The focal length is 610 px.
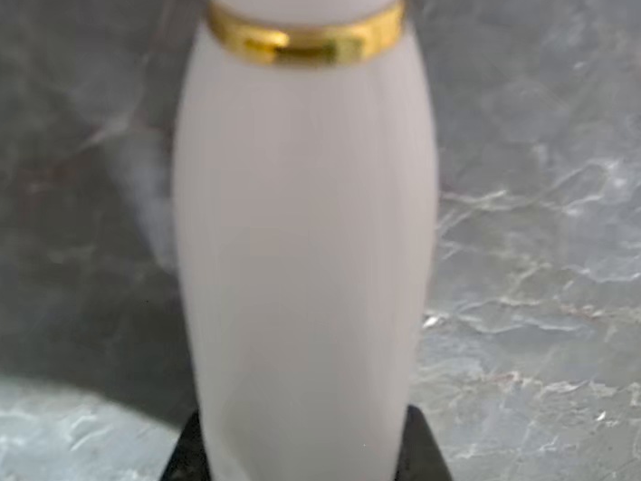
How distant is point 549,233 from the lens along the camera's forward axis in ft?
0.379

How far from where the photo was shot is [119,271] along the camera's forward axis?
0.079 meters

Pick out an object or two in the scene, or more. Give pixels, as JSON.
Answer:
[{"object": "white electric toothbrush", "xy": [305, 202]}]

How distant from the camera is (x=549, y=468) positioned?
18.1cm

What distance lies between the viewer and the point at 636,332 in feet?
0.512

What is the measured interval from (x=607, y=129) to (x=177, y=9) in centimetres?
7.8

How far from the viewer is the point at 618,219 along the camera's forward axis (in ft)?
0.404

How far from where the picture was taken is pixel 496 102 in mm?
89

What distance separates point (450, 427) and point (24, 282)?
98mm

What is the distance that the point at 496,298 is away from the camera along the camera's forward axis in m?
0.120

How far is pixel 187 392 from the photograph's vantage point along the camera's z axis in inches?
3.87

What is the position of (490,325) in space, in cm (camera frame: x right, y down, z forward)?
(3.3, 1.4, 12.5)

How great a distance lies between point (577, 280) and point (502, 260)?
25mm

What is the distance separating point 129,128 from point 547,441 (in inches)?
5.60

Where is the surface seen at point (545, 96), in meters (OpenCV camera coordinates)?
(0.035, -0.021, 0.093)
